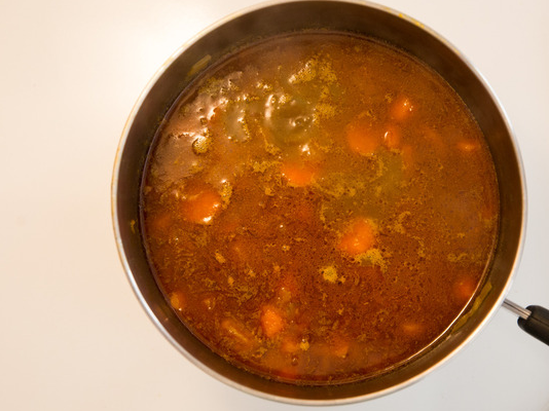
Q: How much extra depth does the surface at [16, 166] have over the pot rim @ [148, 306] (inches)?
A: 2.6
Q: From the camera's point of view, is the stainless steel pot @ [507, 248] more than 40 in away? Yes or no?
A: no
Q: Tell me how far it is between the surface at [235, 120] and the pot rim @ [148, 306]. Answer in inches.
A: 4.1
Q: How far are the stainless steel pot @ [507, 248] and the surface at [400, 50] from each other (inches)?
A: 4.6
